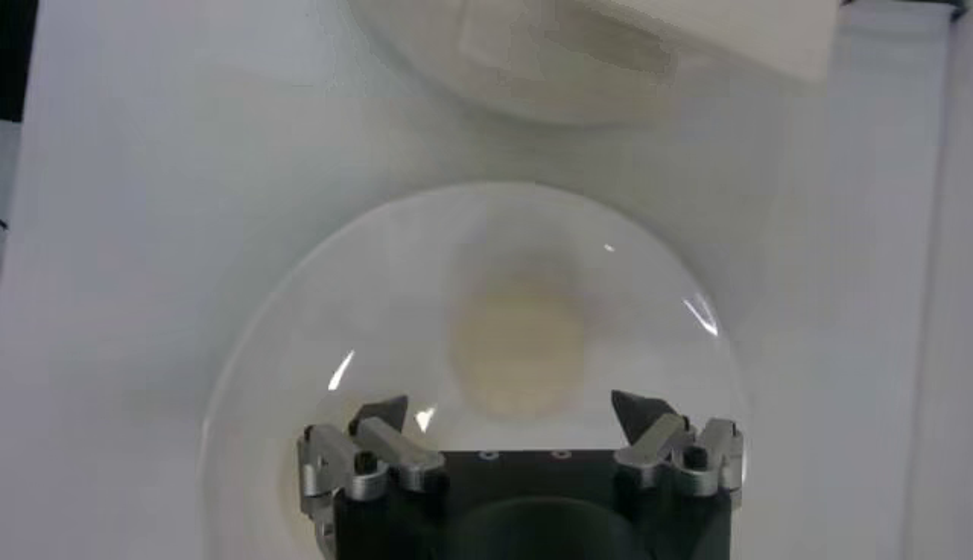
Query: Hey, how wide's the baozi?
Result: 3.1 in
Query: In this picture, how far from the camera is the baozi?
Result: 11.6 in
